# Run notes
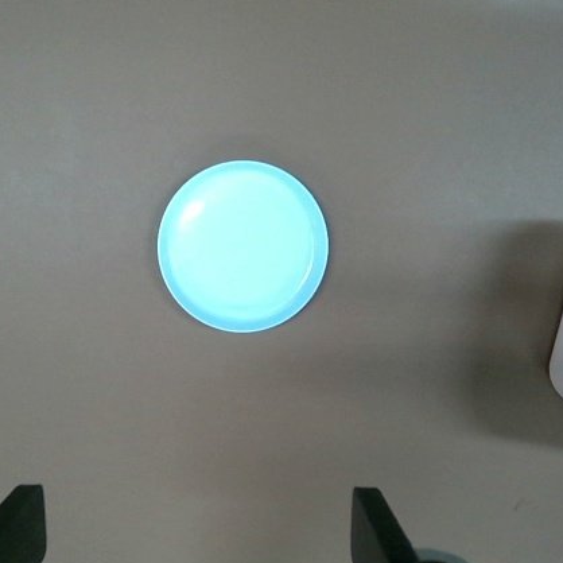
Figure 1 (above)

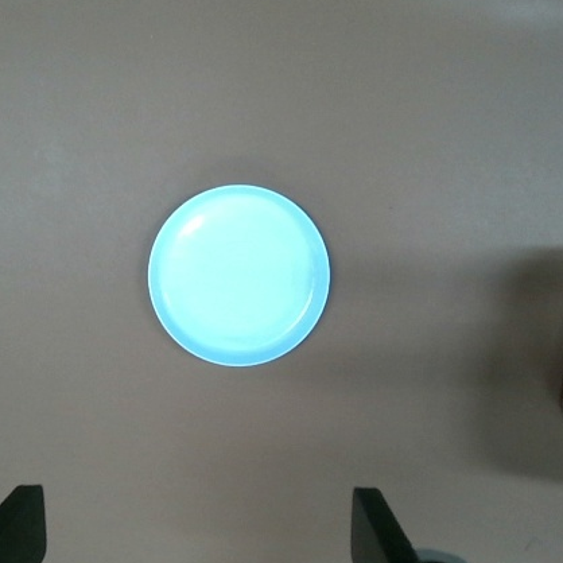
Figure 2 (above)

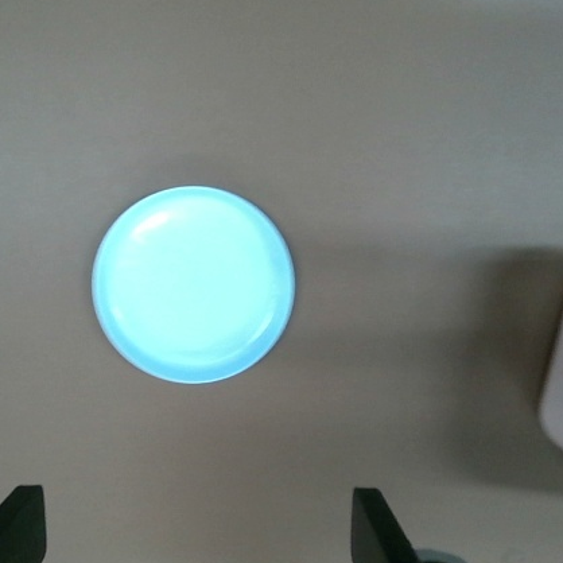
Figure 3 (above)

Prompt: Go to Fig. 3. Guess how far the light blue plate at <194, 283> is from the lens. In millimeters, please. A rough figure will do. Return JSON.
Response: {"value_mm": 498}

